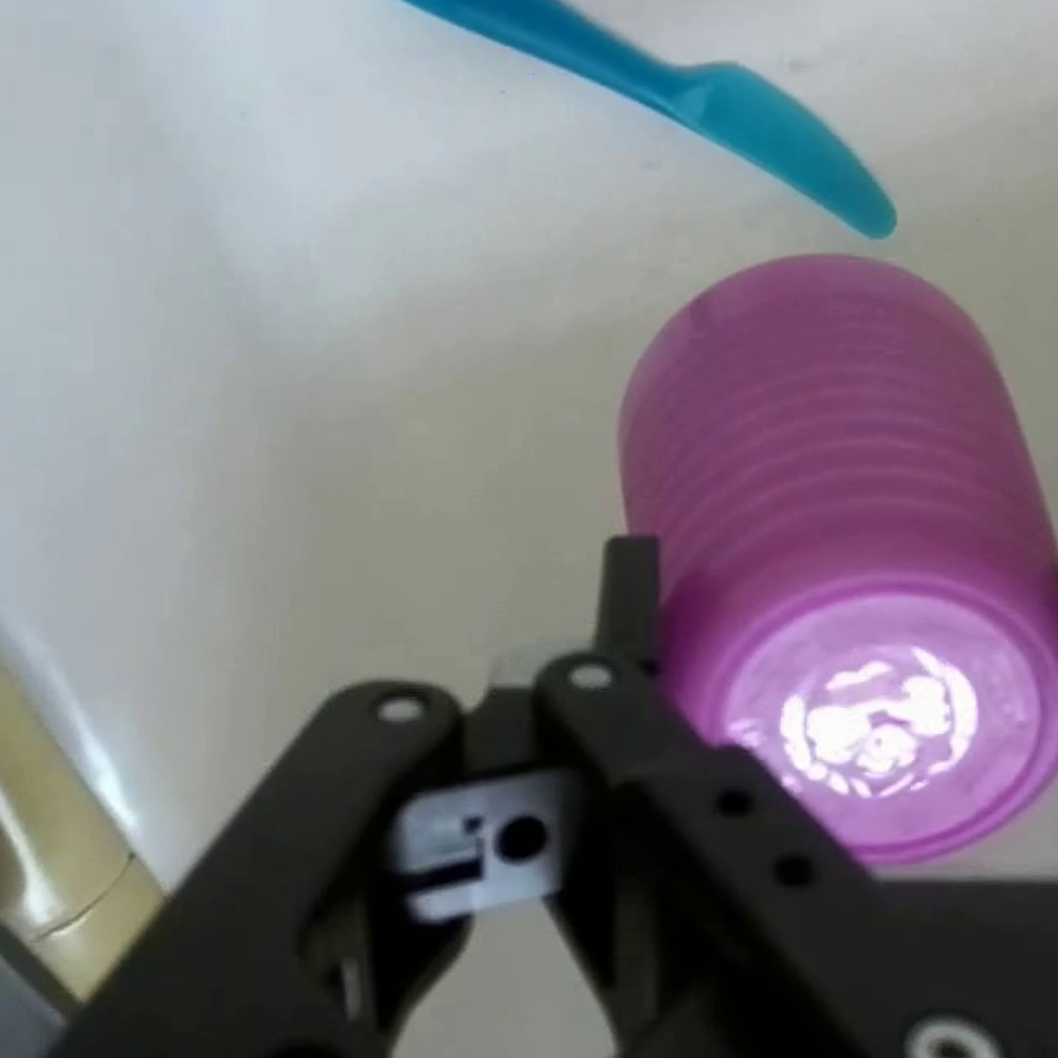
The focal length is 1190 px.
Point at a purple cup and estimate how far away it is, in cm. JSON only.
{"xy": [872, 647], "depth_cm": 14.4}
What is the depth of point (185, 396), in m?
0.325
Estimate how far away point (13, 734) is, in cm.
25.4
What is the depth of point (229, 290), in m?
0.364
